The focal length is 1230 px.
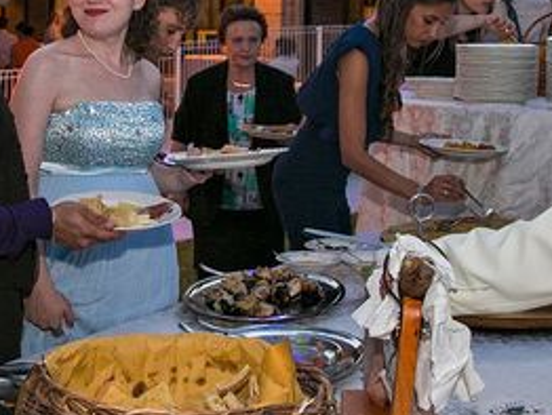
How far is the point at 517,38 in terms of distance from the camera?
676 centimetres

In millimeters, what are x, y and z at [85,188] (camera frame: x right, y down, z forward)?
(-587, -58, 3771)

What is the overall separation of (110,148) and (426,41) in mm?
1670

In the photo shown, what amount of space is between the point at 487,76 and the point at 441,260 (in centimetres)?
363

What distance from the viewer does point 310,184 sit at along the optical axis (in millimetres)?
5060

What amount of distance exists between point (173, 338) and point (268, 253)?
3.37 m

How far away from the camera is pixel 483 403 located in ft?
8.15

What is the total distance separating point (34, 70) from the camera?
3657 mm

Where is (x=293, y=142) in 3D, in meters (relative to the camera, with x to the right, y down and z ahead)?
(0.07, -0.27, 5.16)

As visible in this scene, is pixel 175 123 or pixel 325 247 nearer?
pixel 325 247

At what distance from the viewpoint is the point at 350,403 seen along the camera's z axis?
234 centimetres

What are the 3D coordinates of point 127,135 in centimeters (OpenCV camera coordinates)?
(-46, -22, 378)

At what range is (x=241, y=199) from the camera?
5420mm

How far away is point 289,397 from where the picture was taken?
1.90 m

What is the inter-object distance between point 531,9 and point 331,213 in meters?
3.33

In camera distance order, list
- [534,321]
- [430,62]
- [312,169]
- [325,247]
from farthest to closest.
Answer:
[430,62], [312,169], [325,247], [534,321]

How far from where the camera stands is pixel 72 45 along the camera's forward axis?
3.77 m

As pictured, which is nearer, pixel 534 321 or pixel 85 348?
pixel 85 348

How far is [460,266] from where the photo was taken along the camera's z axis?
7.32 feet

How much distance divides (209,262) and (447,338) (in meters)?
3.39

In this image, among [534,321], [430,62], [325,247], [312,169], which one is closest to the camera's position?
[534,321]

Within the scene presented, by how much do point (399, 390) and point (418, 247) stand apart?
25 centimetres
